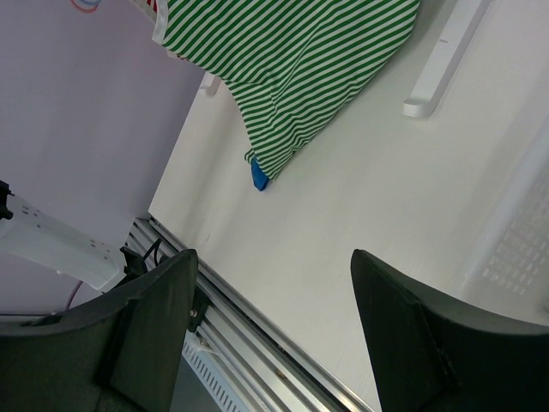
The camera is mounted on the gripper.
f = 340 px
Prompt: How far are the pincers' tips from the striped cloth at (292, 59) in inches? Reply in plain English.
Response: The striped cloth at (292, 59) is 15.3 in away.

